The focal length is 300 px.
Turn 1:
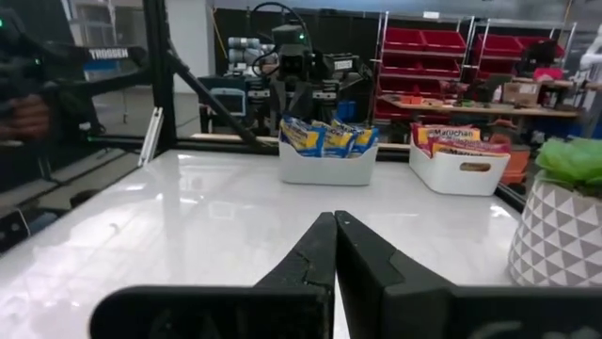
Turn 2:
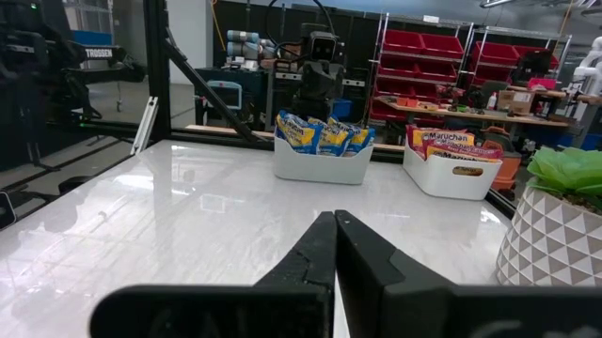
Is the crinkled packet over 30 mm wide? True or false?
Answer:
True
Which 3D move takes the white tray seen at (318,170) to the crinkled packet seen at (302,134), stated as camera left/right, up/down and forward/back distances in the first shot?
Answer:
Left 31 mm, up 66 mm, back 18 mm
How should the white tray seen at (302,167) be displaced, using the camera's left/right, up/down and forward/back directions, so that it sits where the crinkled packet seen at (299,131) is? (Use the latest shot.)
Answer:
Left 5 mm, up 65 mm, back 26 mm
